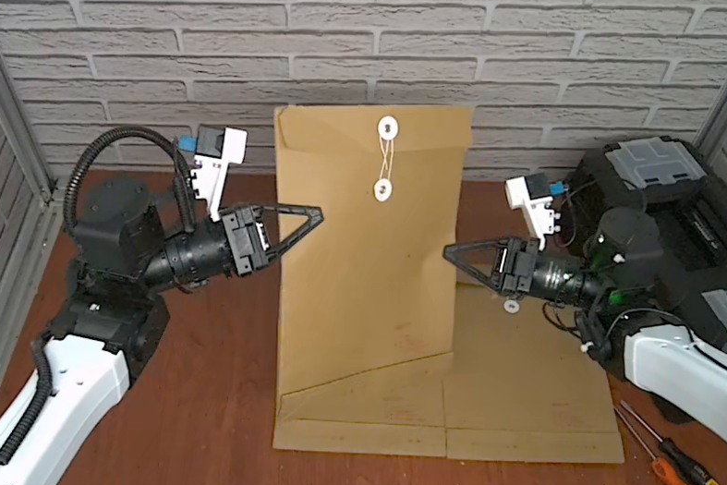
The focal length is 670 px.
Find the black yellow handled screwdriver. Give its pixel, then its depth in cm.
(669, 446), 91.0 cm
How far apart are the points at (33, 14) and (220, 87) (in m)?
0.296
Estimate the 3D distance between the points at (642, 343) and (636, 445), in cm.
34.8
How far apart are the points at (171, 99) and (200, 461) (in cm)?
59.3
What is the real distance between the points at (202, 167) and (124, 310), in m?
0.156
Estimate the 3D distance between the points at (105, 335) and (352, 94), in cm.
69.9
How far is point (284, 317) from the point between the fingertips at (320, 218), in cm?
10.8
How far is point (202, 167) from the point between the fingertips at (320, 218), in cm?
12.6
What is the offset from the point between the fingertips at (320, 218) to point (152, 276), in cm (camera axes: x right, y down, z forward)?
-15.4, 5.7, -5.8
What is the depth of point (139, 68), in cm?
108.8
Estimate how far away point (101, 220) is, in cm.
55.0
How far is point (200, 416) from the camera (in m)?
0.954
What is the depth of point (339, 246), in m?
0.682
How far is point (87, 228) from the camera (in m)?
0.545
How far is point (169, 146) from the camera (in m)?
0.615
